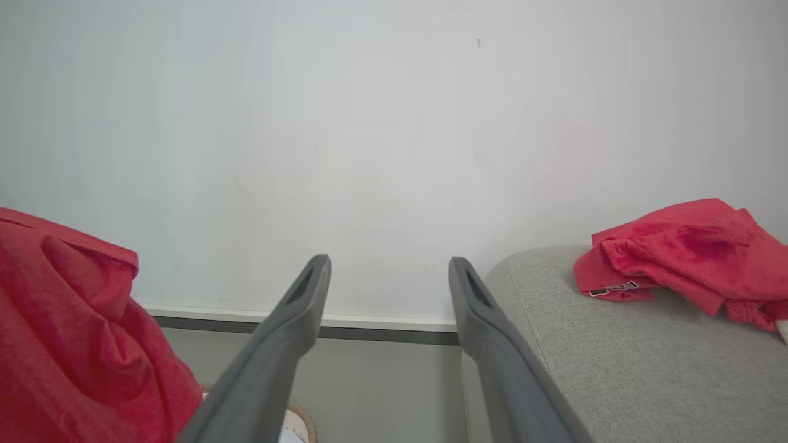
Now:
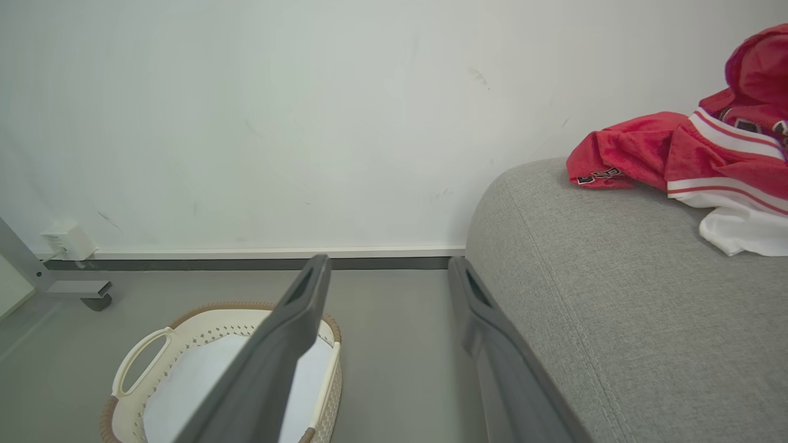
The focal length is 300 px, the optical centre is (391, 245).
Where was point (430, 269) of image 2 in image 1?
[427, 344]
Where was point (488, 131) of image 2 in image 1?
[490, 210]
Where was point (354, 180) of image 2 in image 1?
[348, 249]
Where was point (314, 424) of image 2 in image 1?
out of view
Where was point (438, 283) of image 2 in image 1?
[432, 360]
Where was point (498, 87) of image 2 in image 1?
[502, 169]
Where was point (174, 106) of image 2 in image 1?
[169, 165]
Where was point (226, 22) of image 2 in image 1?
[229, 91]
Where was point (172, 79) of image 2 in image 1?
[169, 140]
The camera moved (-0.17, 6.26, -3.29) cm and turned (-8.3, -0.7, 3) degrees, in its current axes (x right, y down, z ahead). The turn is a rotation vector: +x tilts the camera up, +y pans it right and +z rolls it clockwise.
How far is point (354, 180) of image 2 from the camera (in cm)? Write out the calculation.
Same point in image 1: (348, 249)
Lens distortion: small
With the camera's turn undone = (348, 249) rotated by (8.3, 0.7, -3) degrees = (351, 208)
Disparity in y = 208 - 180 = 28 px
Pixels from centre = 208 - 245 = -37 px
Depth = (focal length · move down - pixels from centre · move ahead) / disparity = (300 · 6.26 - (-37) · (-3.29)) / 28 = (1878 - 121.73) / 28 = 1756.27 / 28 = 62.7 cm
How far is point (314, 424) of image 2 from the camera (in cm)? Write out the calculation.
Same point in image 1: out of view, so can't triangulate
Depth ≈ 34.7 cm
